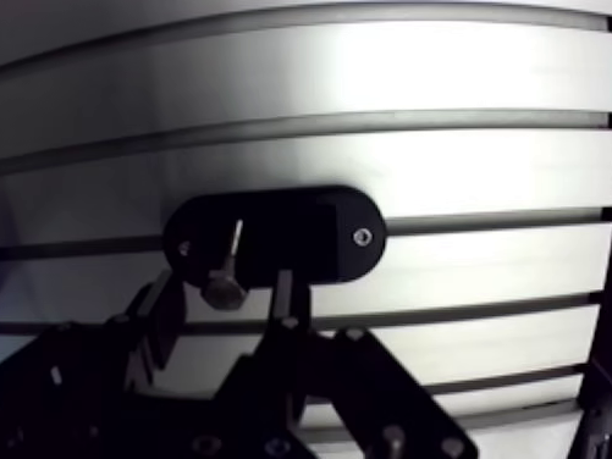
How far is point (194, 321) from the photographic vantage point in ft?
0.796

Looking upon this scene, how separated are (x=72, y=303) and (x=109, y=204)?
0.068m

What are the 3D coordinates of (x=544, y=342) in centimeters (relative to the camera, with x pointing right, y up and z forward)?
(13.6, -6.4, 23.8)

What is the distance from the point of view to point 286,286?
0.159 metres

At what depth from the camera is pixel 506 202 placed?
21.2 centimetres

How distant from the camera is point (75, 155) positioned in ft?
0.712

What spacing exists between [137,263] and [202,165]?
0.210 ft

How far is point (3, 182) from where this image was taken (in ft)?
0.710

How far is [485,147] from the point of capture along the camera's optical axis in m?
0.204

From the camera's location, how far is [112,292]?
0.236 m

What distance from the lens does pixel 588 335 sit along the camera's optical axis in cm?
23.5

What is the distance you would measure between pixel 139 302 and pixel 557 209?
20.1cm

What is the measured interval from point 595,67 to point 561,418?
0.672 feet

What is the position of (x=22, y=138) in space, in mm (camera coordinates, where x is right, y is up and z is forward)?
(-147, 48, 208)

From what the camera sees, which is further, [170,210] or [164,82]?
[170,210]

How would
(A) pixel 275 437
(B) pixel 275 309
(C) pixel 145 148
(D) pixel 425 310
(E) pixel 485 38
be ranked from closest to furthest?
(A) pixel 275 437, (B) pixel 275 309, (E) pixel 485 38, (C) pixel 145 148, (D) pixel 425 310

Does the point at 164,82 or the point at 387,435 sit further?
the point at 164,82

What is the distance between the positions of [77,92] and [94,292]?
107 mm

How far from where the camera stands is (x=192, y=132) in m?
0.212

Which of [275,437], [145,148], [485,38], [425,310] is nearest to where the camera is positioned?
[275,437]

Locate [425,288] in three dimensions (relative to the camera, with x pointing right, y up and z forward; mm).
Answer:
(60, -30, 228)

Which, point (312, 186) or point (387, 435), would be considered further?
point (312, 186)

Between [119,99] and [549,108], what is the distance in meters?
0.202
